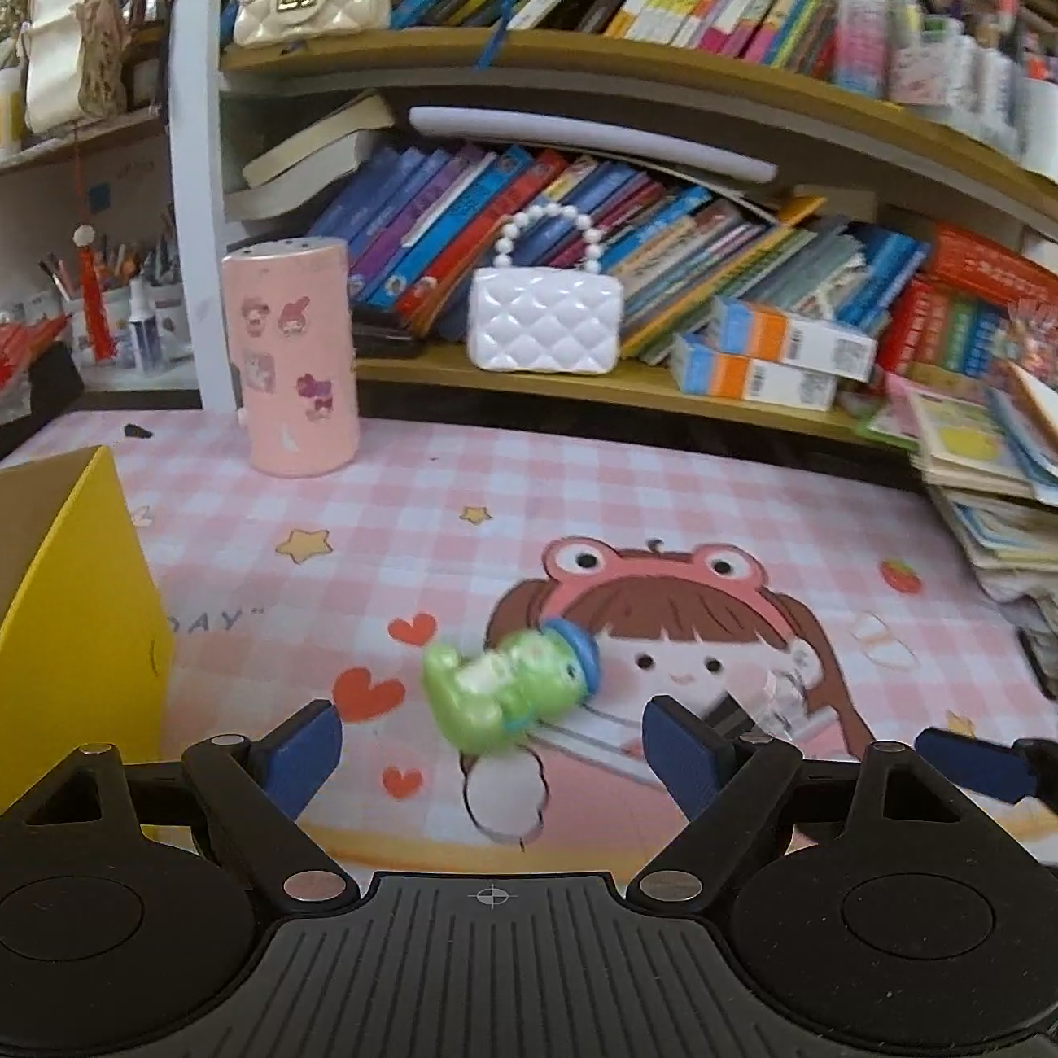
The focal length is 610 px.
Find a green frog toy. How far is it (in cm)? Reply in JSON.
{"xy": [485, 699], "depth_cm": 22.7}
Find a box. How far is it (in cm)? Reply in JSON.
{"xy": [706, 373], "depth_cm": 47.1}
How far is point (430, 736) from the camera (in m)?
0.255
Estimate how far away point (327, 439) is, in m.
0.410
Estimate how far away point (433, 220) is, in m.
0.472
